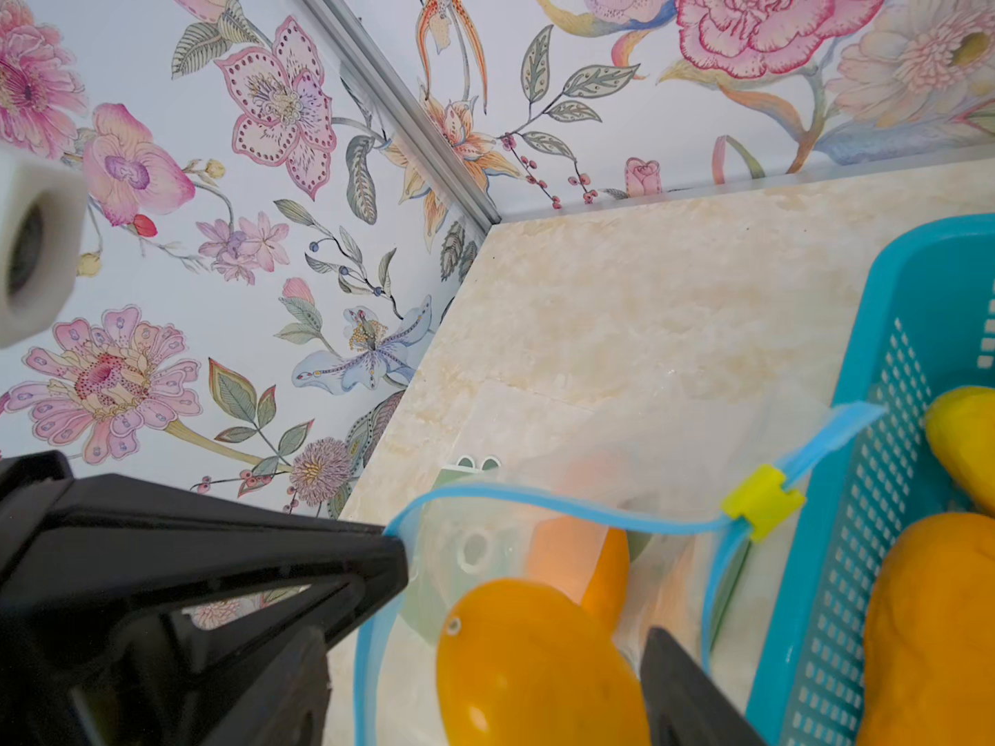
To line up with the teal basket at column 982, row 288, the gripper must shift right.
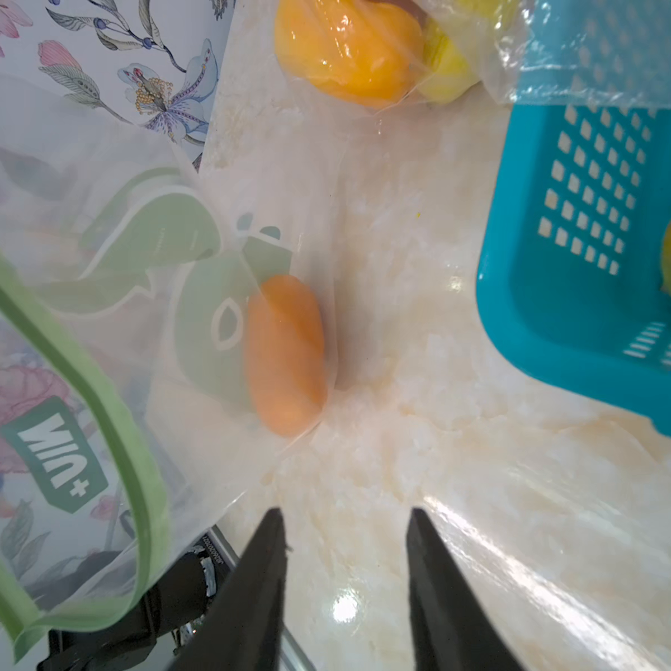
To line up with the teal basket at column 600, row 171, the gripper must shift right.
